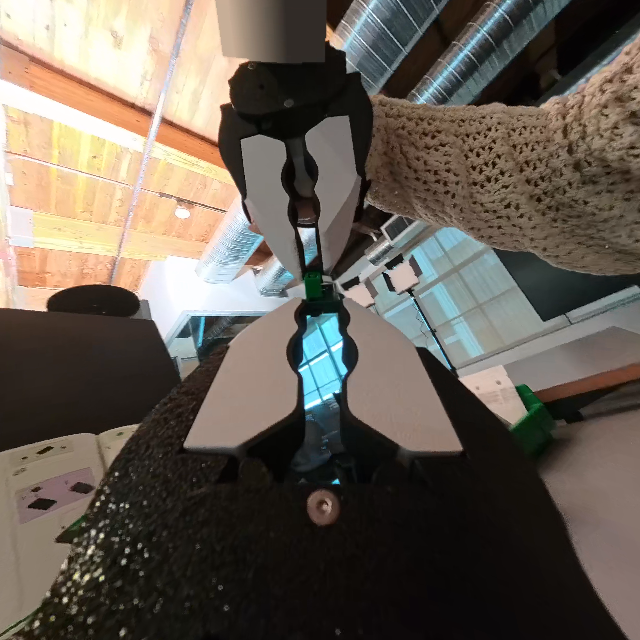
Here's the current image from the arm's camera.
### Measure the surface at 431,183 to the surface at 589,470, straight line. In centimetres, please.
55.6 cm

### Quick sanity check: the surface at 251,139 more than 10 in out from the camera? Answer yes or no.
no

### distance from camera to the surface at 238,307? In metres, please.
3.356 m

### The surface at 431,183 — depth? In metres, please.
0.239 m

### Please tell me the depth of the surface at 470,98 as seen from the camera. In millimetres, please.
2161 mm

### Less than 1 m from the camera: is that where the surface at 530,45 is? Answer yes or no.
no

